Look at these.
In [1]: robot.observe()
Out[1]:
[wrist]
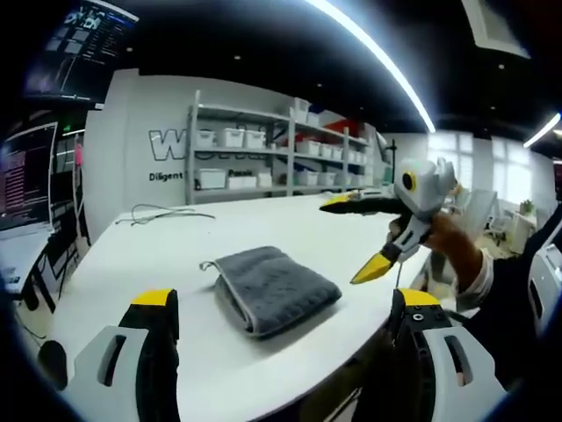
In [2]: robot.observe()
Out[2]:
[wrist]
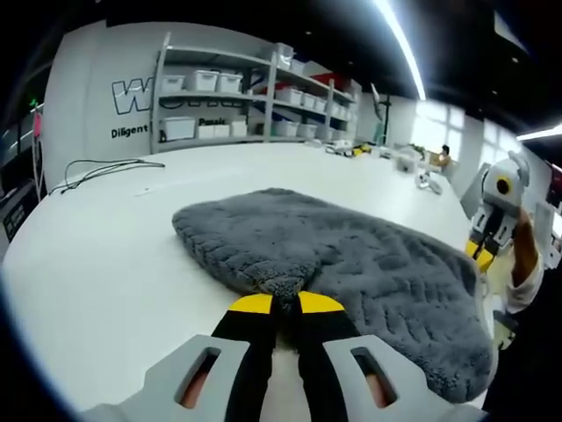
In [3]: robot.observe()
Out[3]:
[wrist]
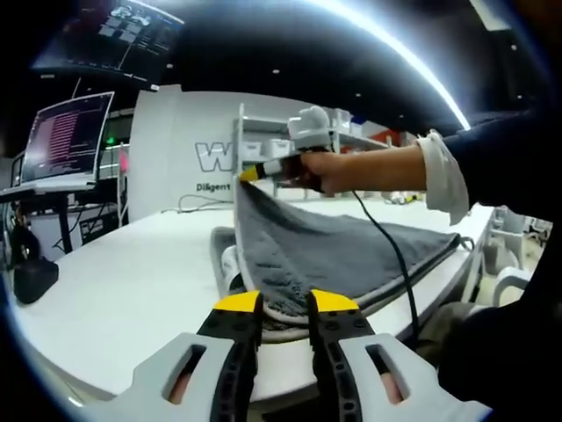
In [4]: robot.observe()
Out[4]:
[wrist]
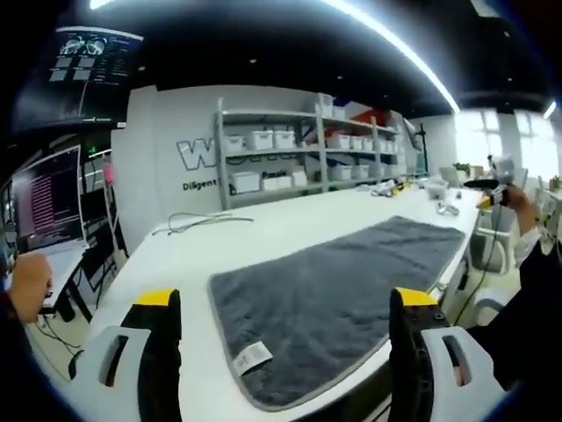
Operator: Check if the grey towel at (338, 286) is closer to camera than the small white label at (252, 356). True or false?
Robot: False
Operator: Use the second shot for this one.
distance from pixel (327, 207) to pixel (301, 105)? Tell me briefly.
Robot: Estimated: 10.0 feet.
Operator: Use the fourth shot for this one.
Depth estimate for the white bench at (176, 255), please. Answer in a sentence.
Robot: It's 1.7 feet away.
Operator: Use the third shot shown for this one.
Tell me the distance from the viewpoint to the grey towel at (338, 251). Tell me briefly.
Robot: Maybe 0.8 feet.
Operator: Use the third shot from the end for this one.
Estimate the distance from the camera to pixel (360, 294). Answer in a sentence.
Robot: It's 0.4 feet away.
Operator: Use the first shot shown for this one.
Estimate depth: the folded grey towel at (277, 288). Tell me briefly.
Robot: Close to 0.9 feet.
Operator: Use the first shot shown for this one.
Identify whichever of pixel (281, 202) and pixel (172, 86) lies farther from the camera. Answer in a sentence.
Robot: I think pixel (172, 86).
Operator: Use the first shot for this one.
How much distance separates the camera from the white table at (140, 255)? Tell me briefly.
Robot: Approximately 1.3 feet.
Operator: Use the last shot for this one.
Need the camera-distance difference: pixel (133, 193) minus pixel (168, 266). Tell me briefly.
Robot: By about 4.8 feet.
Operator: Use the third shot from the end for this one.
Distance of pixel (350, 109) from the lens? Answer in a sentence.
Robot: The depth is 13.3 feet.
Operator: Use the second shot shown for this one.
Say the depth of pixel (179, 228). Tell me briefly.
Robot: Close to 0.6 feet.
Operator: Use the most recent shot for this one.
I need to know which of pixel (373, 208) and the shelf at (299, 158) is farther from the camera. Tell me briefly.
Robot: Looks like the shelf at (299, 158).
